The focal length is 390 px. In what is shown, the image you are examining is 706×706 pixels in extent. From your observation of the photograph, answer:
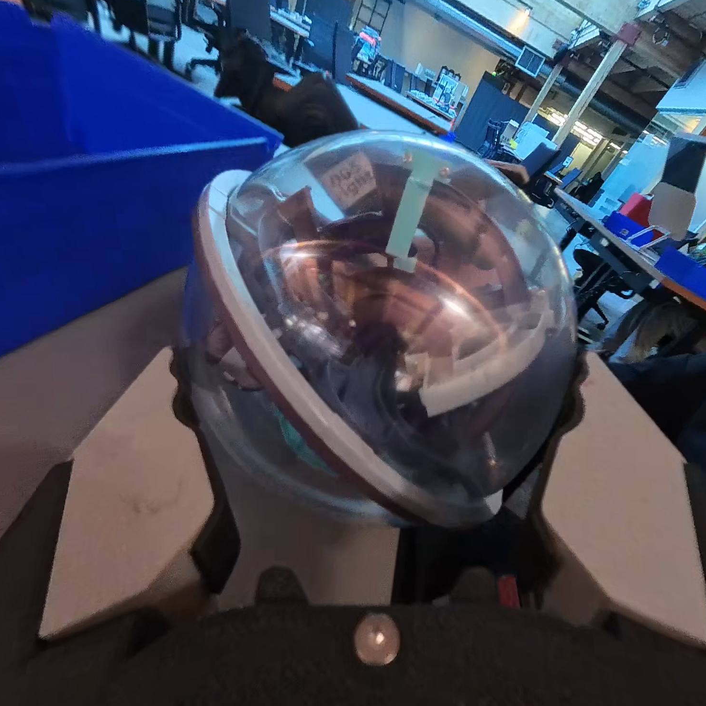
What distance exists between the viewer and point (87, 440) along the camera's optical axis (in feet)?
0.291

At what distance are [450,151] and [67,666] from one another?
6.33 inches

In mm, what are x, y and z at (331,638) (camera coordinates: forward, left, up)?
(49, 2, -37)

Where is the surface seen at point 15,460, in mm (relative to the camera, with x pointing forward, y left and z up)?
(175, 143, -47)

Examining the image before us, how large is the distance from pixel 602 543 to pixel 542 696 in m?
0.029

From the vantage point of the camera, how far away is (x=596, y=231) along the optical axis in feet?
8.604

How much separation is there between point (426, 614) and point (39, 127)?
493mm

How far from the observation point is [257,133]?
0.357m

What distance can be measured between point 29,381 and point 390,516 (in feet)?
0.644

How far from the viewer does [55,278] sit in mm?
211

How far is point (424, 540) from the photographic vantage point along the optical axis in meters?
0.230

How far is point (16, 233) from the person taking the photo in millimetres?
176

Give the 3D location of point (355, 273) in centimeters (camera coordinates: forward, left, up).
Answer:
(11.7, -0.2, 2.4)

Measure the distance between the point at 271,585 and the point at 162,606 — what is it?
17 mm

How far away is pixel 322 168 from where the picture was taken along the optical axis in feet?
0.437

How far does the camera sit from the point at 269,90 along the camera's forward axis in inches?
73.14

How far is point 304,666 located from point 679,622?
53 mm

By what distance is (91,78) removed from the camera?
373 millimetres
